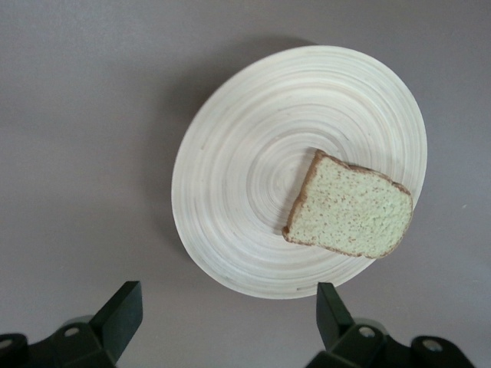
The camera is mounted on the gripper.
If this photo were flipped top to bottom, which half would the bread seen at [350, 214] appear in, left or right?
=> right
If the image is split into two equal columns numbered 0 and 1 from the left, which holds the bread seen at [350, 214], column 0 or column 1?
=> column 1
